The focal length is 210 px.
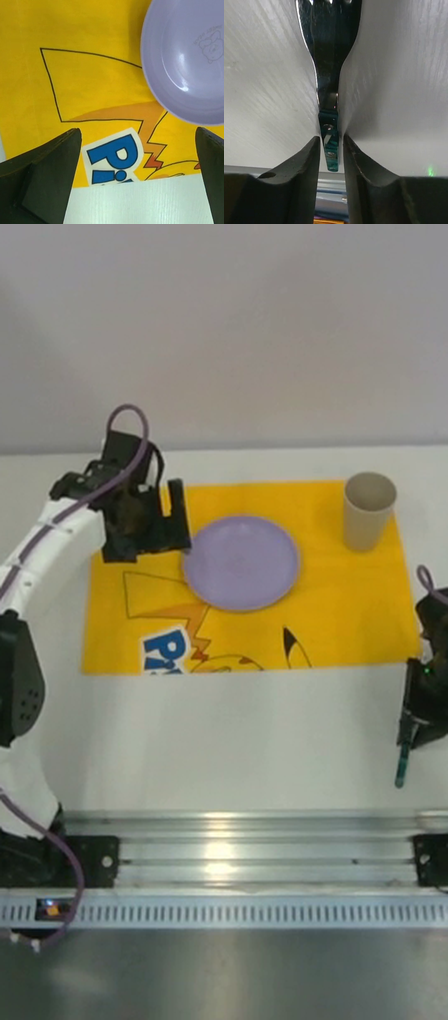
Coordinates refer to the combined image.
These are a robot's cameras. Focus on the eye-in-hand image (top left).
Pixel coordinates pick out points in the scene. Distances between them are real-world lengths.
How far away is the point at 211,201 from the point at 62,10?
0.221 metres

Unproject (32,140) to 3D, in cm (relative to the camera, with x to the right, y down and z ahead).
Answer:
(-9.8, 3.5, 27.8)

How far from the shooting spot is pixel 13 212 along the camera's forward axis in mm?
76

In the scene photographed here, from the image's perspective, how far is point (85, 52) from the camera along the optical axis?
0.801 feet

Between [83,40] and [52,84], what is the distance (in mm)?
62

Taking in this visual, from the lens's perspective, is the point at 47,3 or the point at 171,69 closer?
the point at 47,3

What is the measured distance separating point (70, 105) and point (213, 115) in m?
0.183

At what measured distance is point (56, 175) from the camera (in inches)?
4.38

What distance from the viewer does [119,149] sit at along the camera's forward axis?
295 millimetres

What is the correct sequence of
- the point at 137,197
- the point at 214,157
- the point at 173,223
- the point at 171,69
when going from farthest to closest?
the point at 173,223 > the point at 137,197 > the point at 171,69 > the point at 214,157

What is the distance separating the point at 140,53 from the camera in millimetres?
249

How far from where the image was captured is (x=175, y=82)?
262 mm

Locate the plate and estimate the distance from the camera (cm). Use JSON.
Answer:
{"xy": [220, 50], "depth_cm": 25.3}

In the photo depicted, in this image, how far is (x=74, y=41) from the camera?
0.239m

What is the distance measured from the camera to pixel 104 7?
229 mm

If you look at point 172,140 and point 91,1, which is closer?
point 91,1

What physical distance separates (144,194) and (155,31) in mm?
237

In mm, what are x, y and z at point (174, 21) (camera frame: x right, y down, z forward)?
(72, -104, 235)
